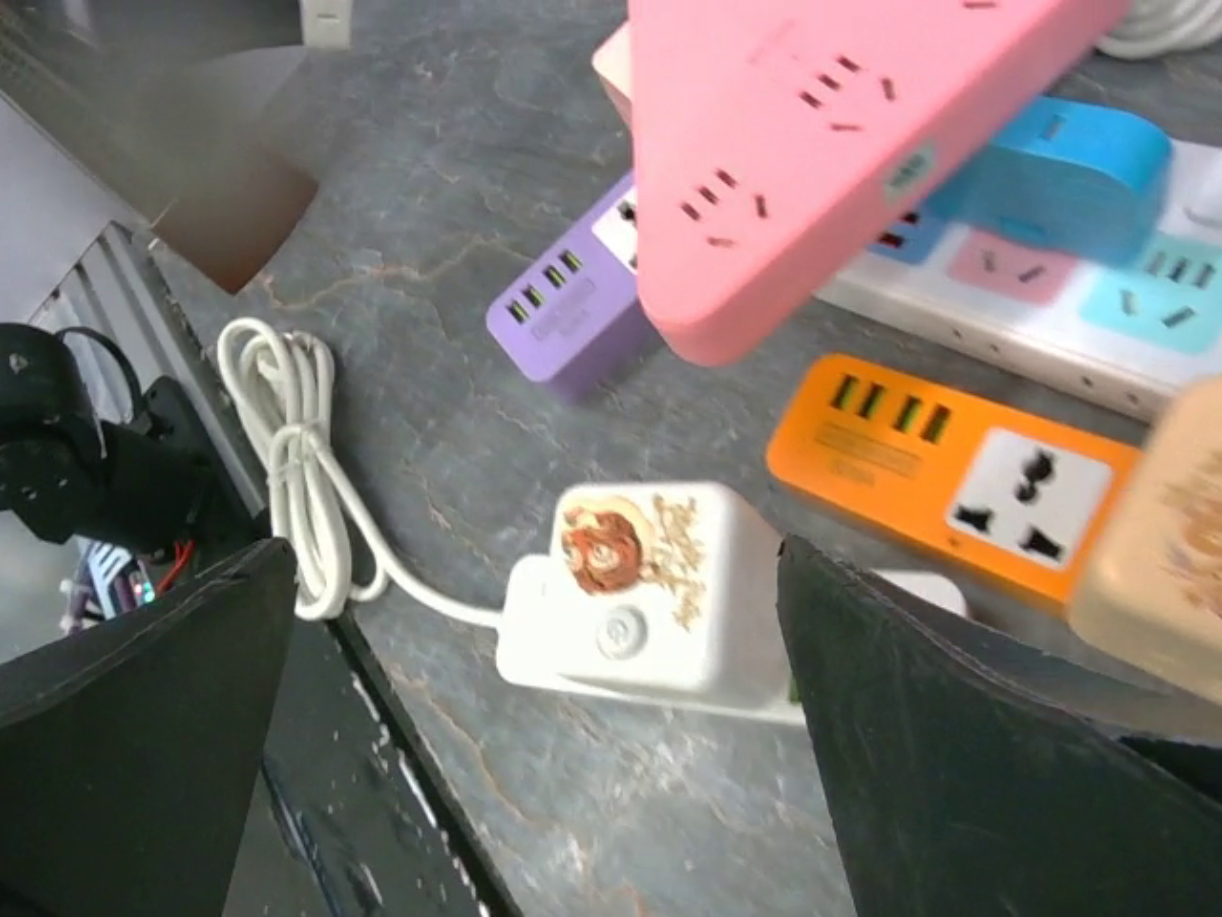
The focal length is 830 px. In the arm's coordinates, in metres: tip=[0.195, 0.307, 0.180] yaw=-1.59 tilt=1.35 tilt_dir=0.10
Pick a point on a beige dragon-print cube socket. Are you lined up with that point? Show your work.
Beige dragon-print cube socket: pixel (1217, 583)
Where the gripper would land, going straight down: (686, 639)
Error right in the image ≈ 0.111 m
Error up in the image ≈ -0.001 m
Image right, in the arm's axes = (cos(yaw), sin(yaw)) = (cos(-1.59), sin(-1.59)) = (-0.019, -1.000)
Image up, in the arm's axes = (-sin(yaw), cos(yaw)) = (1.000, -0.019)
Move = error right × image right + error up × image up = 0.111 × (-0.019, -1.000) + (-0.001) × (1.000, -0.019) = (-0.003, -0.111) m
New position = tip + move = (0.195, 0.307) + (-0.003, -0.111) = (0.192, 0.196) m
Distance to move = √((-0.003)² + (-0.111)²) = 0.111 m
Lined up (within 0.02 m)? 0.111 ≥ 0.02, so no
